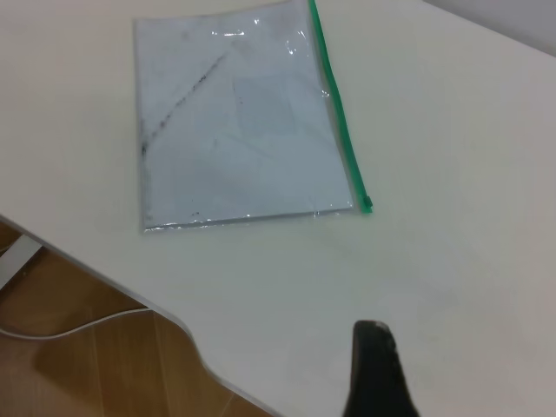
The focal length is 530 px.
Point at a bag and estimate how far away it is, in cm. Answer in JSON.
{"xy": [234, 130], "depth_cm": 59.5}
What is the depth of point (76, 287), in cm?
117.7
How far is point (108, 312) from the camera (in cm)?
115.6
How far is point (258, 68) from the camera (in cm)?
64.9
